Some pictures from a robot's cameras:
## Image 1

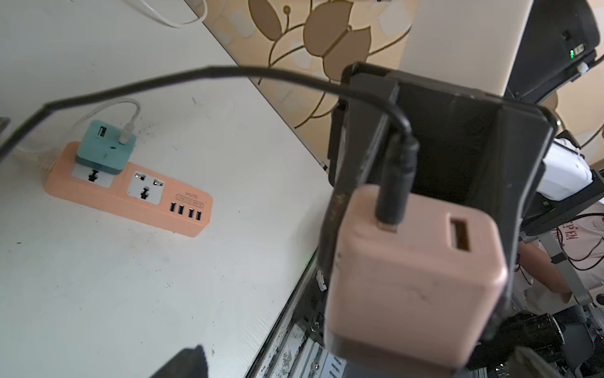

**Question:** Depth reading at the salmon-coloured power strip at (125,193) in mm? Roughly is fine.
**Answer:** 389 mm

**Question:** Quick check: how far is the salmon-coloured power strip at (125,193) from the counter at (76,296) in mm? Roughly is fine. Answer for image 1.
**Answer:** 104 mm

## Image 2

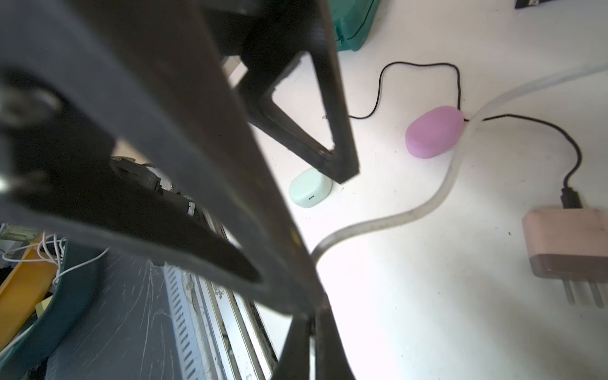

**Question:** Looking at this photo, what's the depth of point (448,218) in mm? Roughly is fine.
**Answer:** 212 mm

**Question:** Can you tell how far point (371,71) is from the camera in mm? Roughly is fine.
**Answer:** 332 mm

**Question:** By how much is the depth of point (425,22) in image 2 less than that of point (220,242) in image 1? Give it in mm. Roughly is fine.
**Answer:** 149 mm

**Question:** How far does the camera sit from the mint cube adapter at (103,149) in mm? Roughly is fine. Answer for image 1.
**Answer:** 358 mm

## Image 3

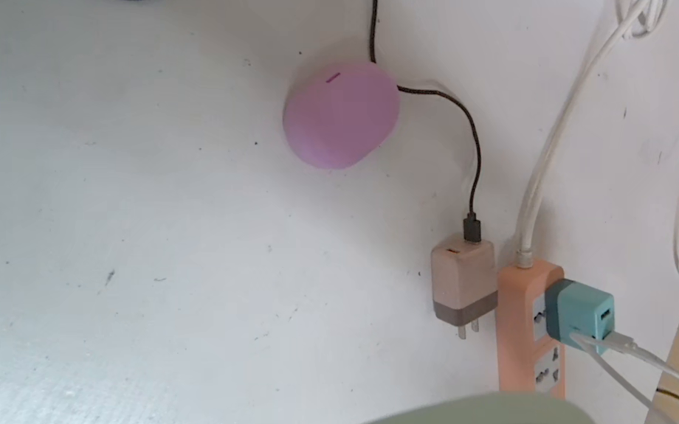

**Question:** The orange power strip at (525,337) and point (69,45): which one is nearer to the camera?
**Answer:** Point (69,45)

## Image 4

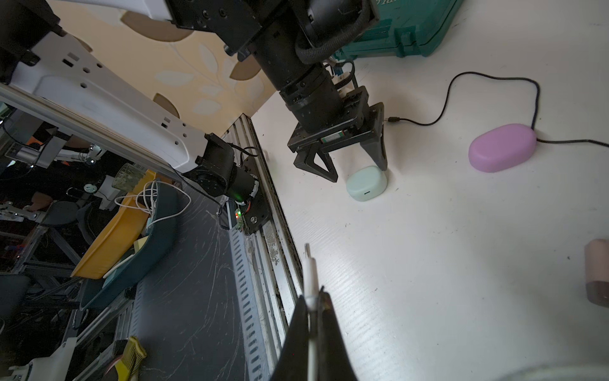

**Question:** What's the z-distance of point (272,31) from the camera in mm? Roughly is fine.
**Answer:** 200 mm

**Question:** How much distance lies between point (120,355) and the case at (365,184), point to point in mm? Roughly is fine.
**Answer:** 683 mm

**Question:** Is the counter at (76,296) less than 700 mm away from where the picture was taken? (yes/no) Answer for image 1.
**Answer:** Yes

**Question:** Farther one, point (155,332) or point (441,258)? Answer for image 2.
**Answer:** Point (155,332)

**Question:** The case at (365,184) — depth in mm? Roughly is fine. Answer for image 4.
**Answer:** 310 mm

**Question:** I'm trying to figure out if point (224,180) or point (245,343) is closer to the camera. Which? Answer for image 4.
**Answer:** Point (245,343)

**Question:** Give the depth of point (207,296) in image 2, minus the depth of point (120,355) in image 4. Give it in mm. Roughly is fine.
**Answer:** -186 mm

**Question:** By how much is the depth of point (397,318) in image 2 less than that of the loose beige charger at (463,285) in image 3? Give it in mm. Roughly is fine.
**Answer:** 103 mm

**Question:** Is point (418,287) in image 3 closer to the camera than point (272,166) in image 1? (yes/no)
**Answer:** Yes

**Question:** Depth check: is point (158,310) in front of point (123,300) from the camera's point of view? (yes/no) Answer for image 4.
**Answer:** Yes

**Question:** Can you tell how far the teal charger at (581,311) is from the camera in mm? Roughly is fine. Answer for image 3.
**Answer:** 318 mm

